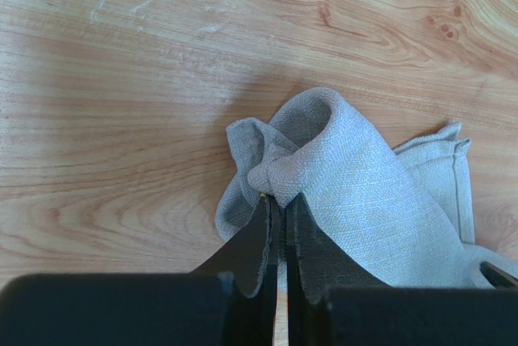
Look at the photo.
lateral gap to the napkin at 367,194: right 3.5 cm
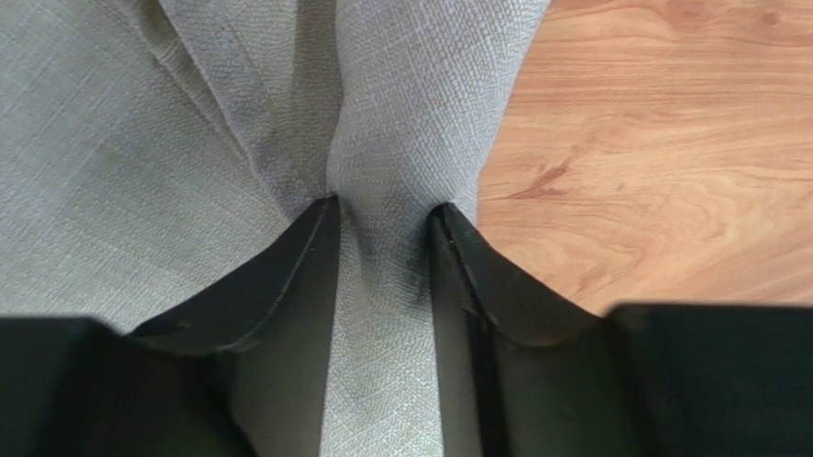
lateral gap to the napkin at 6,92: left 7.4 cm
